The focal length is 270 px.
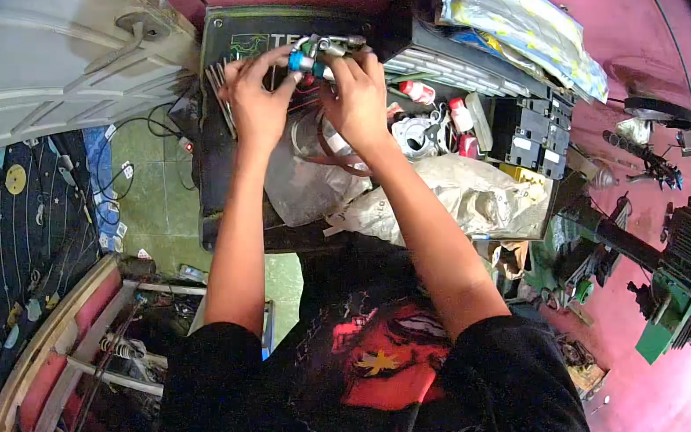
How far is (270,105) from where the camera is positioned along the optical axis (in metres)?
0.308

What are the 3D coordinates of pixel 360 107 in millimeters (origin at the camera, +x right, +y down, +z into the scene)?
(19, -136, 321)

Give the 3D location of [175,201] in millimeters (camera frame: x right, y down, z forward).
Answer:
(-858, -83, 1175)

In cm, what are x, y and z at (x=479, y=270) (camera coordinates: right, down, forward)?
(16.8, 6.5, 30.3)

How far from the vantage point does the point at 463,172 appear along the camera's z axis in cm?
47.8

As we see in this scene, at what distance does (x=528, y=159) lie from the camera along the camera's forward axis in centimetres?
53.6

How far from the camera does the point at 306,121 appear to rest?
0.485 metres

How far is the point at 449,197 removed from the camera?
541 millimetres

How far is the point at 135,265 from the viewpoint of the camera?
114.3 centimetres

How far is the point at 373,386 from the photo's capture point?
0.730ft

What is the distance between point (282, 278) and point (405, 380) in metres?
1.313

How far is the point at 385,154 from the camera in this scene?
340mm

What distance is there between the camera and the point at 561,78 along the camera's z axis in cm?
27.2

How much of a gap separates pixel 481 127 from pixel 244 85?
0.476 m
